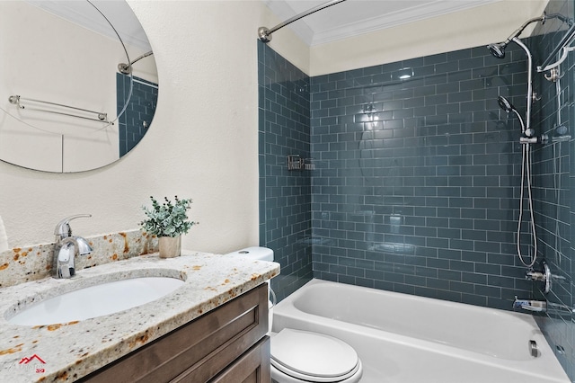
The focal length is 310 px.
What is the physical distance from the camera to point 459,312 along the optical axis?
2279mm

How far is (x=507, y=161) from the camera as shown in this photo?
2.23m

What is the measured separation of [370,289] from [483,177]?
1253 millimetres

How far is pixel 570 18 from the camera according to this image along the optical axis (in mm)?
1414

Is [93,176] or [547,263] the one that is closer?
[93,176]

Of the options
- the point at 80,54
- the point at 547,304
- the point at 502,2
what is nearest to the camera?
the point at 80,54

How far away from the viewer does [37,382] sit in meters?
0.48

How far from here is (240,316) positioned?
0.94m

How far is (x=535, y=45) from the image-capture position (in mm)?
2029

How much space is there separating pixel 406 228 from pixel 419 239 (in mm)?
127

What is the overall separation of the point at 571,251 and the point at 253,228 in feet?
5.60

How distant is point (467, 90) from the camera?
2.34 meters

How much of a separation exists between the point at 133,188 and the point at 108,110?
323mm

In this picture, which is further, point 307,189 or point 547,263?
point 307,189

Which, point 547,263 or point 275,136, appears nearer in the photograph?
point 547,263

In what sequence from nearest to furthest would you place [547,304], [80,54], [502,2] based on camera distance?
[80,54]
[547,304]
[502,2]

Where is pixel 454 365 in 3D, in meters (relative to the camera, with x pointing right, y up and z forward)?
(0.88, -0.92, 1.64)

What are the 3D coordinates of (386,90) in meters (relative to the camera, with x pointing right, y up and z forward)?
(0.84, 0.85, 2.62)

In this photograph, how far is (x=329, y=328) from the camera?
1974 mm

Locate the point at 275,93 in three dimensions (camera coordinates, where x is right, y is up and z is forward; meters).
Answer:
(-0.09, 0.76, 2.40)

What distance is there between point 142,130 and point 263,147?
1.02 metres

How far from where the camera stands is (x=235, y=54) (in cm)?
198

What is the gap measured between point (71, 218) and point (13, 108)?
37cm
